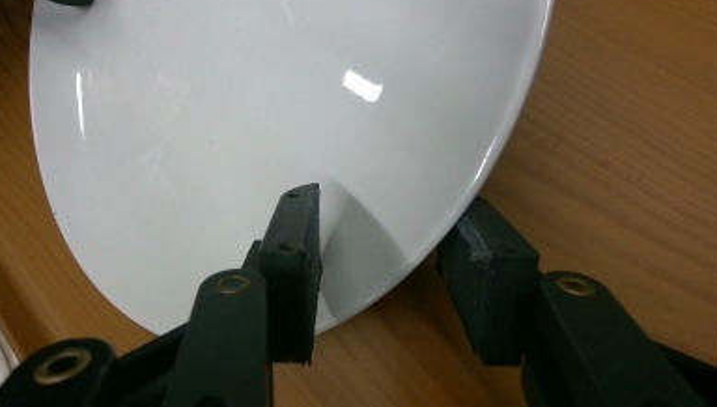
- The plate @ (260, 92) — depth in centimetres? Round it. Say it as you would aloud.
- Twelve centimetres
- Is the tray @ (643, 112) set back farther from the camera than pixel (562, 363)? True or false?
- True
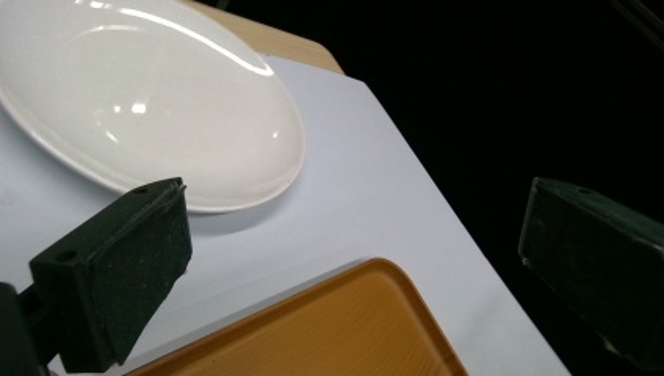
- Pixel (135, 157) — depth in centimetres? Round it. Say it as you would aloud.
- Twenty centimetres
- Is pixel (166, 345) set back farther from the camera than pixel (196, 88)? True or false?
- False
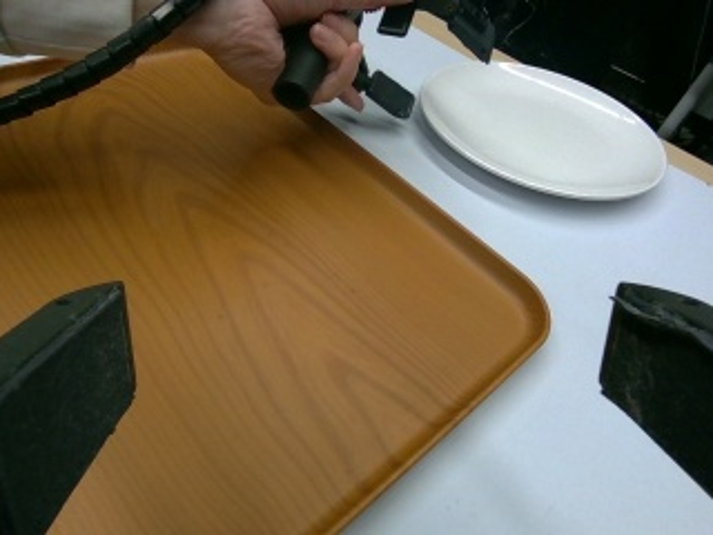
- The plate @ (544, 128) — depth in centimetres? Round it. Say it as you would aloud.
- Forty-two centimetres
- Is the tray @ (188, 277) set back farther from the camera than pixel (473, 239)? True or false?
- False
